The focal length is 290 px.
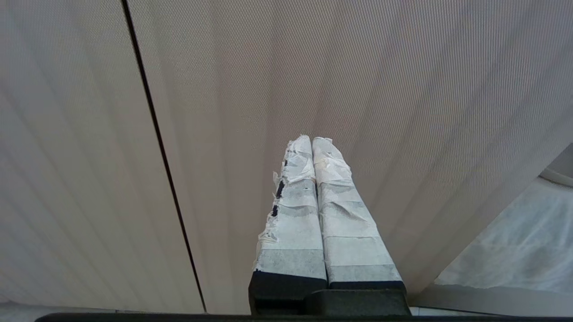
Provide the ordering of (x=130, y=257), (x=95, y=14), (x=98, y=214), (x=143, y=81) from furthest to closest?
(x=130, y=257) → (x=98, y=214) → (x=143, y=81) → (x=95, y=14)

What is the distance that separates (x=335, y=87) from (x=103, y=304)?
68.7 centimetres

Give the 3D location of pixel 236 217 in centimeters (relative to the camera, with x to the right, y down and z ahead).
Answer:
(-6.5, 6.8, 37.6)

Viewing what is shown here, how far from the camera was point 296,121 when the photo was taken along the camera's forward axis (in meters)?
0.273

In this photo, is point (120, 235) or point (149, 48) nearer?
point (149, 48)

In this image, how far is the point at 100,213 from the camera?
0.385 meters

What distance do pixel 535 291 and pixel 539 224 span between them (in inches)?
8.05

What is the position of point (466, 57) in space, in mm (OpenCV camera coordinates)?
(141, -84, 230)

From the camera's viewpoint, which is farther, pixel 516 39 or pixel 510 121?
pixel 510 121

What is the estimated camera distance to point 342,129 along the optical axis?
0.279m

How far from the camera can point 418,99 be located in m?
0.256

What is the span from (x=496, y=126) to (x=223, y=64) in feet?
0.835

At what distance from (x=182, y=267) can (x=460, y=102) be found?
46.0 cm

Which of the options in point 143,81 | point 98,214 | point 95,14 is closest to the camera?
point 95,14

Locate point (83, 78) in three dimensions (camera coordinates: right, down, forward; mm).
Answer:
(-171, -71, 245)

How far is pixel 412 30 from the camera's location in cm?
21.7

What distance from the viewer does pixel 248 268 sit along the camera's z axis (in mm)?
475

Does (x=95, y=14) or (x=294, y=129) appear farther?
(x=294, y=129)

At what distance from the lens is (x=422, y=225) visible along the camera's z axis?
0.384 meters

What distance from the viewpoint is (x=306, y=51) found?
22.7 centimetres

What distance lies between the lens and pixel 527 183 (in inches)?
12.89

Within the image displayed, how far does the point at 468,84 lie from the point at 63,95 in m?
0.349

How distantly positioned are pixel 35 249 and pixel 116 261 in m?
0.118
